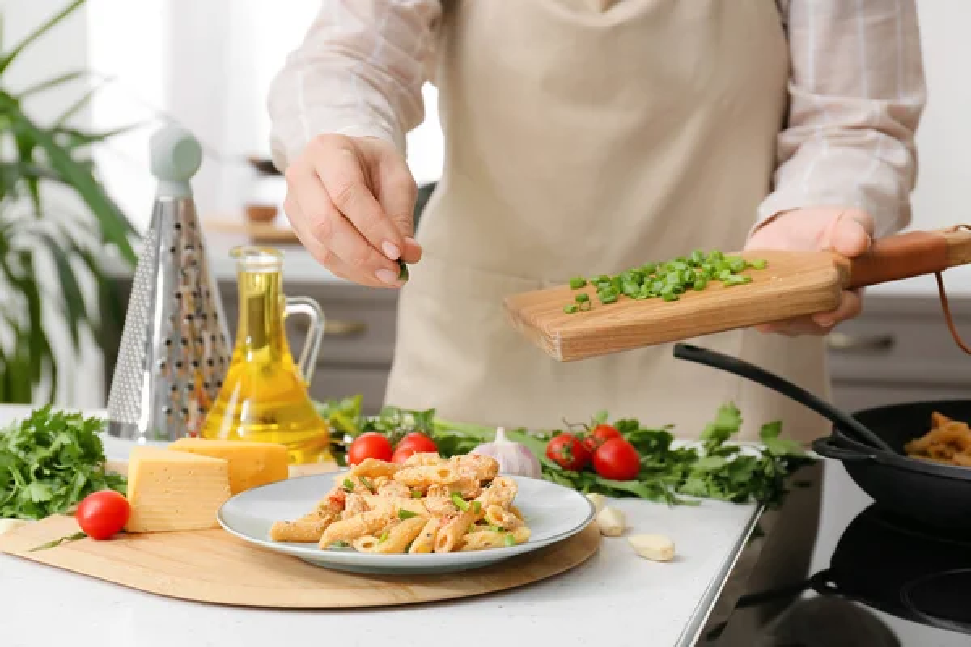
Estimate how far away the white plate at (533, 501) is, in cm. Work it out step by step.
Opposite edges: (217, 513), (591, 523)
Actual size ≈ 30.0 cm
Size in the image = √((591 - 217)² + (523 - 513)²) = 374 px
Focal length ≈ 1290 px
Distance = focal length × actual size / size in the image = 1290 × 30.0 / 374 = 103.5 cm
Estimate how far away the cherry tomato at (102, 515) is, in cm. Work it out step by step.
Opposite edges: (75, 515), (131, 515)
Actual size ≈ 4.6 cm
Size in the image = 131 - 75 = 56 px
Distance = focal length × actual size / size in the image = 1290 × 4.6 / 56 = 106.0 cm
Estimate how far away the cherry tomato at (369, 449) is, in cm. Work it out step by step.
Opposite edges: (347, 450), (393, 450)
Actual size ≈ 4.5 cm
Size in the image = 393 - 347 = 46 px
Distance = focal length × actual size / size in the image = 1290 × 4.5 / 46 = 126.2 cm
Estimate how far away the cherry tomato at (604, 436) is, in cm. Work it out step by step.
Opposite edges: (584, 444), (616, 427)
Actual size ≈ 3.6 cm
Size in the image = √((616 - 584)² + (444 - 427)²) = 36 px
Distance = focal length × actual size / size in the image = 1290 × 3.6 / 36 = 129.0 cm
